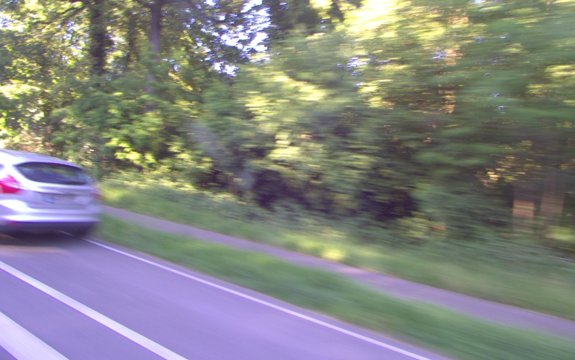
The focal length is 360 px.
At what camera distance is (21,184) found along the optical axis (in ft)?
17.9

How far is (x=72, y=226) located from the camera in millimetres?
5987

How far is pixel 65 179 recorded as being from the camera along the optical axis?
6.07 meters

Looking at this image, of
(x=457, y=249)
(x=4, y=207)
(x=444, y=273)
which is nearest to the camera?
(x=4, y=207)

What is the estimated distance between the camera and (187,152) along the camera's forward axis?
1504cm

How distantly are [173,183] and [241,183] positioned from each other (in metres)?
2.78

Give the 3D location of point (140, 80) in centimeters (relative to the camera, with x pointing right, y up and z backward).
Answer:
(-730, 473, -1770)

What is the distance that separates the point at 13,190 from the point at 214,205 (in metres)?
7.19

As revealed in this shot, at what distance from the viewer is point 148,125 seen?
14496mm

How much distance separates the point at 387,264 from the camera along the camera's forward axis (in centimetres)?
834

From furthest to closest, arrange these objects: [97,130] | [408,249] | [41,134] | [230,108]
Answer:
[41,134]
[97,130]
[230,108]
[408,249]

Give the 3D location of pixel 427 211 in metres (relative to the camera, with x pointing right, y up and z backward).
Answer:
(3.57, -0.76, -9.05)

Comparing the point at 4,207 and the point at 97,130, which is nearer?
the point at 4,207

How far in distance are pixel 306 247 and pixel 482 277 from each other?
3.96 metres

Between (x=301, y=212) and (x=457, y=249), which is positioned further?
(x=301, y=212)

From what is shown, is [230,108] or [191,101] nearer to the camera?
[230,108]

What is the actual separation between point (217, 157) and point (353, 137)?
531 cm

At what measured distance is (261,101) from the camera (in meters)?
11.7

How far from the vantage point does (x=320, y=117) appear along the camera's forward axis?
10.6 meters

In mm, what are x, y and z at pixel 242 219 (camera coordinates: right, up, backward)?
(-1529, -1274, -12079)

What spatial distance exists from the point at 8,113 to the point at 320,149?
68.5 ft

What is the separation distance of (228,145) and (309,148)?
276 centimetres

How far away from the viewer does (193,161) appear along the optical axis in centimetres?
1415
